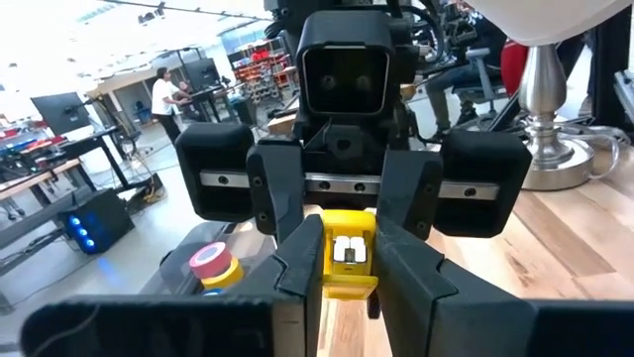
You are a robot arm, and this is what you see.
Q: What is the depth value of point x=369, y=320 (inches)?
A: around 15.3 inches
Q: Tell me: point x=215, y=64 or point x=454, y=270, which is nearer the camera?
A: point x=454, y=270
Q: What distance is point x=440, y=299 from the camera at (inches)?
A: around 2.3 inches
